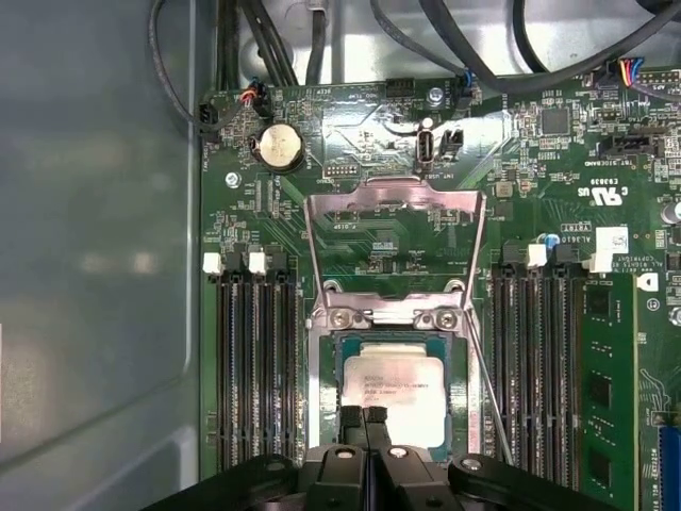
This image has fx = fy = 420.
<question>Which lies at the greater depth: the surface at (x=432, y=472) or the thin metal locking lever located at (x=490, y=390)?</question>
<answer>Probably the thin metal locking lever located at (x=490, y=390).</answer>
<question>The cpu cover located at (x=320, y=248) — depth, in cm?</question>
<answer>19.0 centimeters.</answer>
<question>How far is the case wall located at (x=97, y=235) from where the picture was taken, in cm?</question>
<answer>13.3 centimeters from the camera.</answer>
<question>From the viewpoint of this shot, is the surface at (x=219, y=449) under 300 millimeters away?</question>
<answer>Yes.</answer>
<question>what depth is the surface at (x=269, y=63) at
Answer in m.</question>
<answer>The depth is 0.210 meters.</answer>
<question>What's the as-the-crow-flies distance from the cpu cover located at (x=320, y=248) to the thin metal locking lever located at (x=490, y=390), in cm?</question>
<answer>Close to 9.6 centimeters.</answer>
